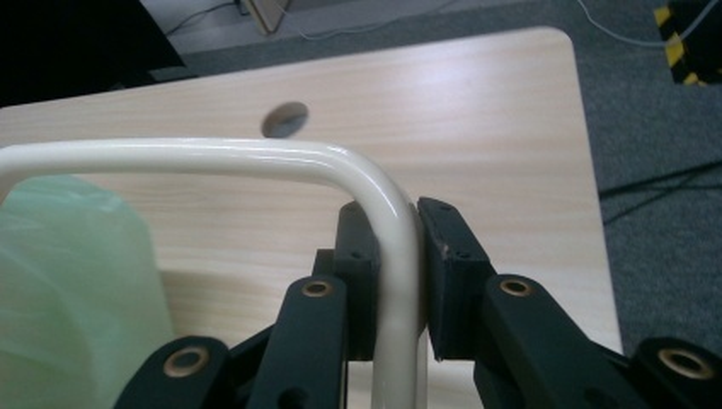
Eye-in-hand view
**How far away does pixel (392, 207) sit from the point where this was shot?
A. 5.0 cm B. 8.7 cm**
B

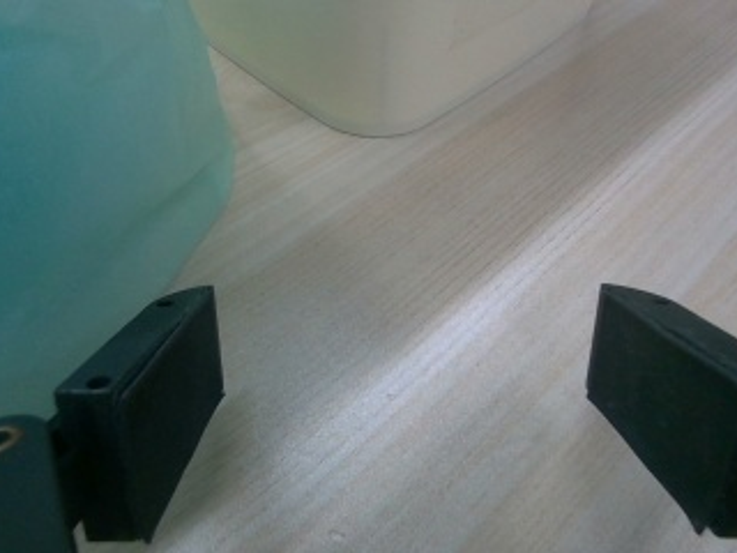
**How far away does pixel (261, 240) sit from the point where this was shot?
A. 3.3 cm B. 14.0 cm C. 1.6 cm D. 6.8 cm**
B

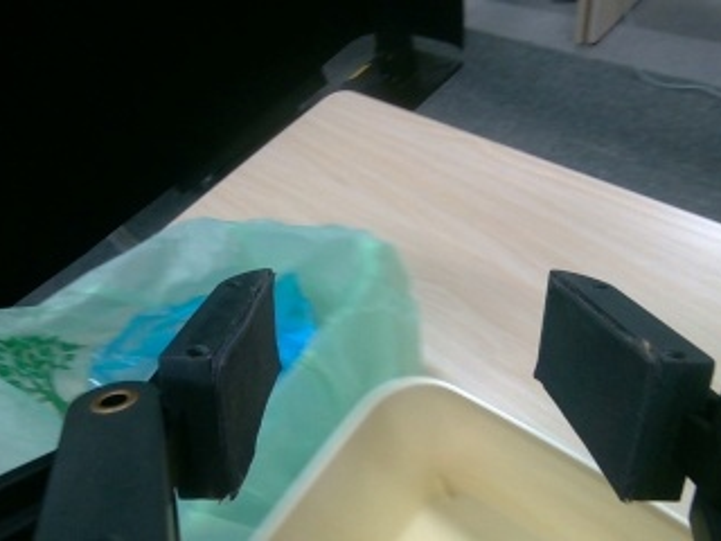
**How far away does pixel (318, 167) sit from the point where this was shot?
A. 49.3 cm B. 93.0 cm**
A

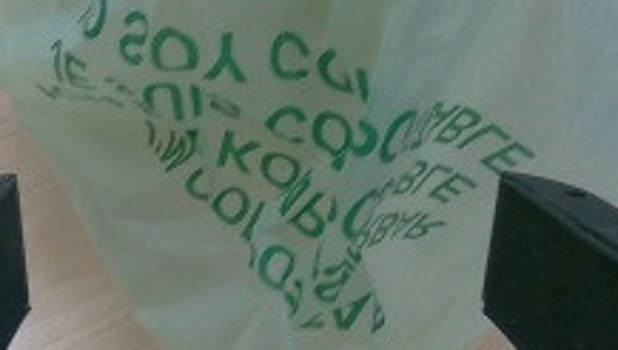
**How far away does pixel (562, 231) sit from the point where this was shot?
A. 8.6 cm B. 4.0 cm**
A

